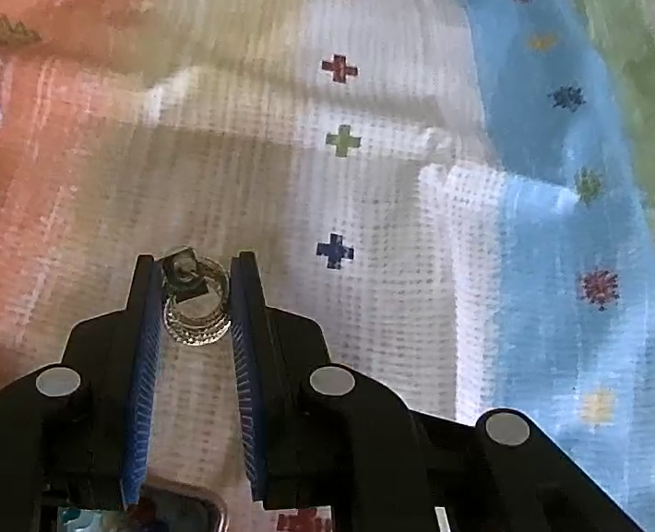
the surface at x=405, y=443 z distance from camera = 8 cm
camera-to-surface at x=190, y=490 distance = 14 cm
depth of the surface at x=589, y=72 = 33 cm
